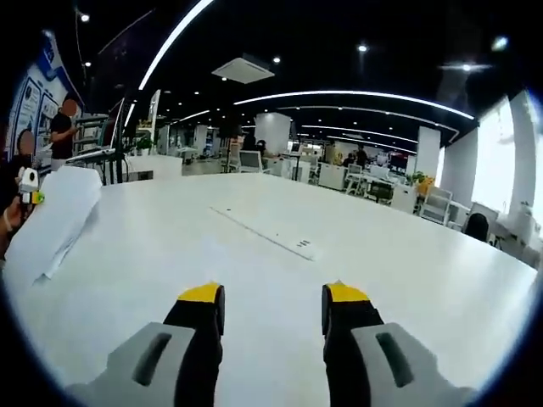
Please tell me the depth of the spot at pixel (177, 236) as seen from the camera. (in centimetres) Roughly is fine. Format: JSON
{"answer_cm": 26}

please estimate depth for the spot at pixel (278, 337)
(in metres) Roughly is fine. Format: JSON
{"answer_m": 0.12}

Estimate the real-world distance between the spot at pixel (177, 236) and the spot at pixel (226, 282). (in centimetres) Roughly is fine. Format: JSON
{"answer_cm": 14}

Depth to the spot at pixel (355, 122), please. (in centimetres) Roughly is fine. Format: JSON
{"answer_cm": 445}

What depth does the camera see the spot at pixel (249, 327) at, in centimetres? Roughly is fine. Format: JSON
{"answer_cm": 13}

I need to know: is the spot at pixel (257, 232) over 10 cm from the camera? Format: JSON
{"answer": true}

